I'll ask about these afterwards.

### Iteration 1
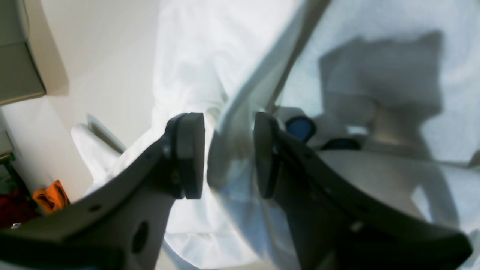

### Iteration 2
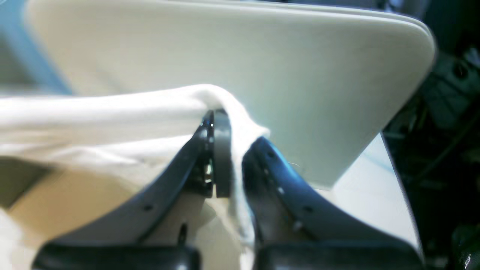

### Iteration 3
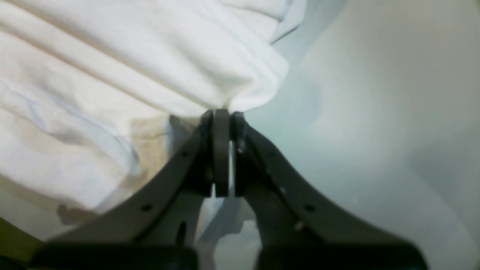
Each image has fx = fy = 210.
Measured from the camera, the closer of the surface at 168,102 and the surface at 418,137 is the surface at 168,102.
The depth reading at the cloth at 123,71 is 0.13 meters.
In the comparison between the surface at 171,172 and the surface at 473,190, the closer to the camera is the surface at 171,172.
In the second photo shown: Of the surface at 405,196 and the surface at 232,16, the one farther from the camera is the surface at 405,196.
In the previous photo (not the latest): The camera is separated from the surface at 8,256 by 0.45 meters.
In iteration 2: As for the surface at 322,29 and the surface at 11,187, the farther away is the surface at 11,187.
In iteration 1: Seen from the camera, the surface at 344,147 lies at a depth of 0.14 meters.
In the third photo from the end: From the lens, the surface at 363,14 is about 0.11 meters away.
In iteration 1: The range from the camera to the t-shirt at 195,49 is 0.17 meters.
